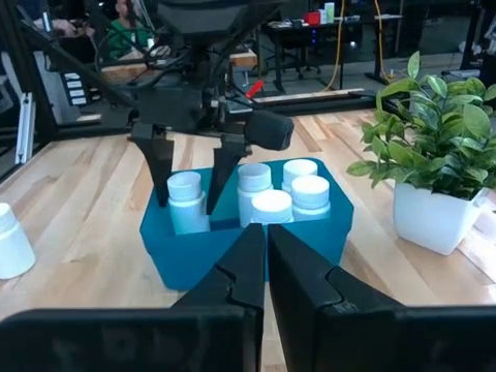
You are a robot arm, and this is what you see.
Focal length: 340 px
In the camera image, is it false that the potted plant isn't on the round white cap seen at (x=185, y=190)'s right?
yes
If someone behind the camera can't find the round white cap seen at (x=185, y=190), should I say check to the right or left of the potted plant?
left
